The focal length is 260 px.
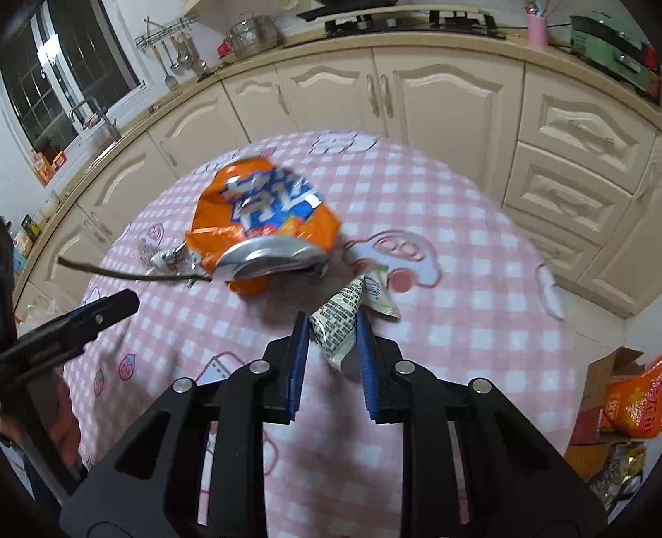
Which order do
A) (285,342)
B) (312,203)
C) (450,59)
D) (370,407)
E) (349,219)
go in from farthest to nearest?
1. (450,59)
2. (349,219)
3. (312,203)
4. (285,342)
5. (370,407)

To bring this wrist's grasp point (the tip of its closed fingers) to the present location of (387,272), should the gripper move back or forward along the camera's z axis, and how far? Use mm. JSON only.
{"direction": "forward", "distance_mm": 30}

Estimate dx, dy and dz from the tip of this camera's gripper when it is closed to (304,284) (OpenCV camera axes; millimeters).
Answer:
(-20, -17, 44)

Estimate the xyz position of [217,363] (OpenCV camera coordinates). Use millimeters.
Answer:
(-79, 74, 151)

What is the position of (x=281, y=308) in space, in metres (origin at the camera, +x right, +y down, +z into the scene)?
(-0.035, 0.035, 0.166)

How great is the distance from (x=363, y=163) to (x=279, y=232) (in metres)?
0.13

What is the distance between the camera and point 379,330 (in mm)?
140

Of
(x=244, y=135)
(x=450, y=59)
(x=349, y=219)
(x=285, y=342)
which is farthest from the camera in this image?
(x=244, y=135)

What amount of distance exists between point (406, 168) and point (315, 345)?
0.17m

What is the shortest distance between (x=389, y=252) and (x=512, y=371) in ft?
0.36

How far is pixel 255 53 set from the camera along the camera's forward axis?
41.27 inches

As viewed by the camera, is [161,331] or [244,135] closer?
[161,331]

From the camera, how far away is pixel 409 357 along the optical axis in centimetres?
12.6

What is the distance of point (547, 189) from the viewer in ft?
1.67

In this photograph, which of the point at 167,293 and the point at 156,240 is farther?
the point at 156,240

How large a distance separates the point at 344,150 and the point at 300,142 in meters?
0.07

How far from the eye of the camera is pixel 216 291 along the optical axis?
0.19m

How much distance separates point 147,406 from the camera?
0.450ft

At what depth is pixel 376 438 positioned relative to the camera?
0.10 meters

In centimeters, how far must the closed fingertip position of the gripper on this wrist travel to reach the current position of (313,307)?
3.5

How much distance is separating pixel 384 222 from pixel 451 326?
0.298ft

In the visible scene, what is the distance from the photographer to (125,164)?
74.3 cm

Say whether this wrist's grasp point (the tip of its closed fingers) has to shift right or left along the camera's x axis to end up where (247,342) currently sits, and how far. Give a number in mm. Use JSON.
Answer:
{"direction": "left", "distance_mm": 57}

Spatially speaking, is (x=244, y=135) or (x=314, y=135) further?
(x=244, y=135)

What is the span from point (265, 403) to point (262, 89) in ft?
3.63

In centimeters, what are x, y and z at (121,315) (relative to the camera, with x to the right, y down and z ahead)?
(-14.5, 4.1, 12.7)

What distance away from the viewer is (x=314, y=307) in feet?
0.53
